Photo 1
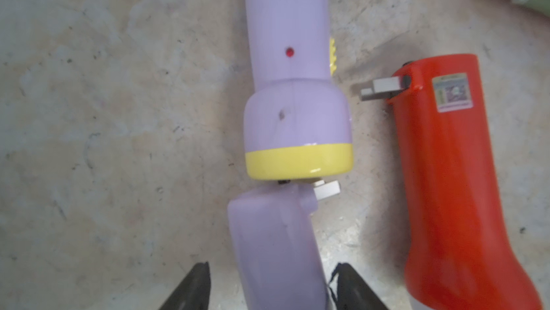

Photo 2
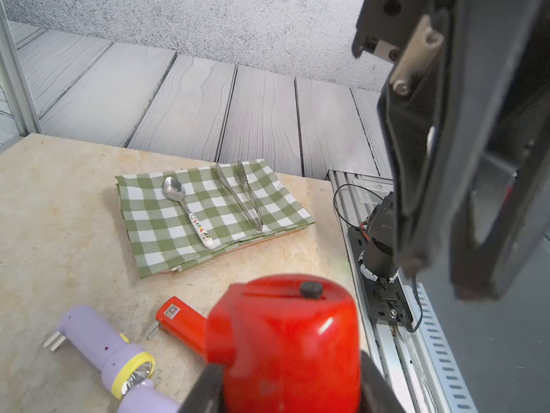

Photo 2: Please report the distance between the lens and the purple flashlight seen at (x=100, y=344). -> 31.4 cm
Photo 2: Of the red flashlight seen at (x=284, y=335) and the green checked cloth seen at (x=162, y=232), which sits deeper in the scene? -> the green checked cloth
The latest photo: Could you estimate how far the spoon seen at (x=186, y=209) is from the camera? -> 51.8 cm
